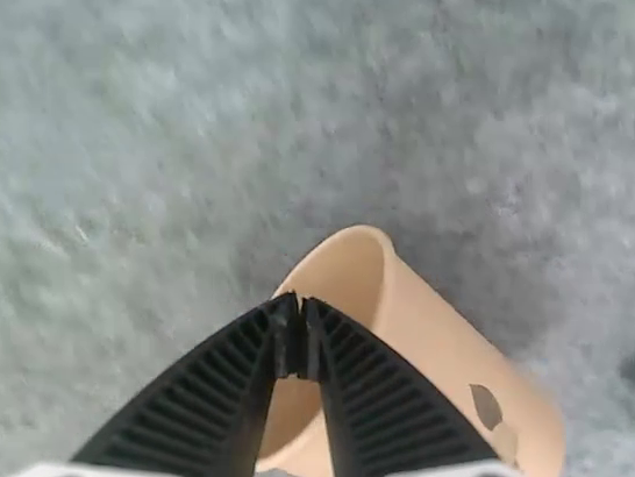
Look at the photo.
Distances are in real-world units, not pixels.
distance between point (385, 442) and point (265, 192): 10.4 cm
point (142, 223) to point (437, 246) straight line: 10.1 cm
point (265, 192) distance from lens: 17.5 cm
